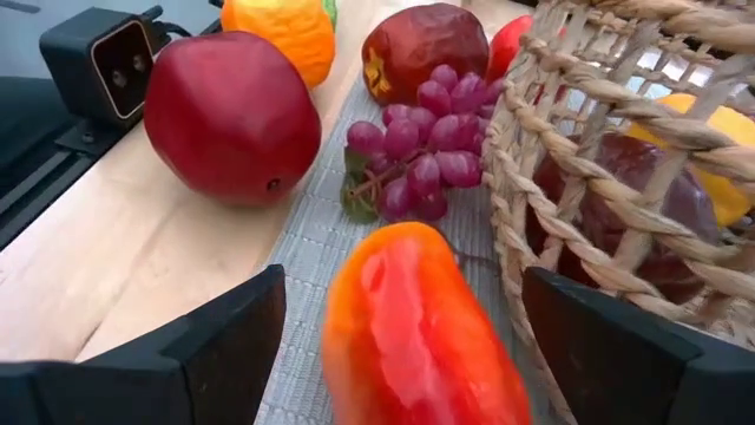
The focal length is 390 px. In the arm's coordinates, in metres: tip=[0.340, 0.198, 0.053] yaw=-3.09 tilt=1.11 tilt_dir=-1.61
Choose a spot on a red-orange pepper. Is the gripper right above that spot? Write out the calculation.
Red-orange pepper: pixel (418, 365)
Where the gripper would land: (401, 303)
Offset right in the picture ≈ 0.005 m
Offset up in the picture ≈ -0.018 m
Picture right, in the arm's axes = (cos(yaw), sin(yaw)) = (cos(-3.09), sin(-3.09)) = (-0.999, -0.052)
Picture up, in the arm's axes = (-sin(yaw), cos(yaw)) = (0.052, -0.999)
Move = offset right * picture right + offset up * picture up = 0.005 * (-0.999, -0.052) + (-0.018) * (0.052, -0.999) = (-0.006, 0.018) m
Goal = tip + move = (0.340, 0.198) + (-0.006, 0.018) = (0.334, 0.216) m
Distance to move = sqrt((-0.006)^2 + 0.018^2) = 0.019 m
Lined up (within 0.02 m)? 0.019 < 0.02, so yes
